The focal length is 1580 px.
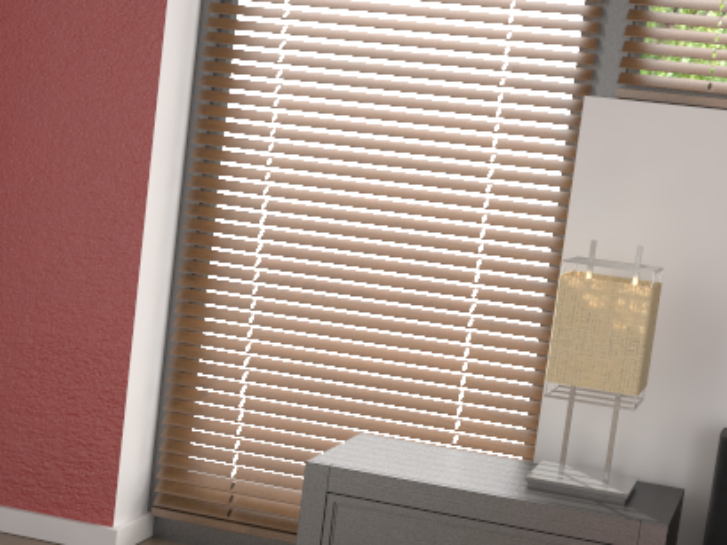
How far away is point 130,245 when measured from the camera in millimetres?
3729

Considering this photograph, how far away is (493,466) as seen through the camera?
10.7 feet

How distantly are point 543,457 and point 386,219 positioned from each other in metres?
0.72

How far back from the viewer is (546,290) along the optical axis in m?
3.64

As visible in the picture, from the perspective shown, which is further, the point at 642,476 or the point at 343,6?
the point at 343,6

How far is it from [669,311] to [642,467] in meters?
0.33

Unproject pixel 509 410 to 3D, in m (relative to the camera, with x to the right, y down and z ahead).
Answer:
(0.35, 0.33, 3.74)

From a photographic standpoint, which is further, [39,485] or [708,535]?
[39,485]

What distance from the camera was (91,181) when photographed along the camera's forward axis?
3749 millimetres

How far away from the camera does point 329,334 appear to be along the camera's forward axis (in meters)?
3.78

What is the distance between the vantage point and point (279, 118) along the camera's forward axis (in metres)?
3.80

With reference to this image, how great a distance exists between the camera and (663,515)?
2969 mm

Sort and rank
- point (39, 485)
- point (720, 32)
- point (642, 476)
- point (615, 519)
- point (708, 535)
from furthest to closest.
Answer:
point (39, 485) → point (720, 32) → point (642, 476) → point (708, 535) → point (615, 519)

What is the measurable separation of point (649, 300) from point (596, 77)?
0.79 metres

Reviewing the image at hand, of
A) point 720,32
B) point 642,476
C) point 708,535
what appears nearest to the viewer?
point 708,535

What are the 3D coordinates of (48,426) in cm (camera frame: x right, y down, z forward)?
(-77, 38, 381)

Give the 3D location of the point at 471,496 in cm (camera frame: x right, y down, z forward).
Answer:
(20, 42, 297)

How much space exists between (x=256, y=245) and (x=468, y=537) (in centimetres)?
112

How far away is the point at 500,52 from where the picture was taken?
3648 millimetres

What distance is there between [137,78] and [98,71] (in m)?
0.10

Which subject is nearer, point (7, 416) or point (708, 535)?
point (708, 535)

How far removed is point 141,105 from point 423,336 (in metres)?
0.86

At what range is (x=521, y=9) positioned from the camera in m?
3.62
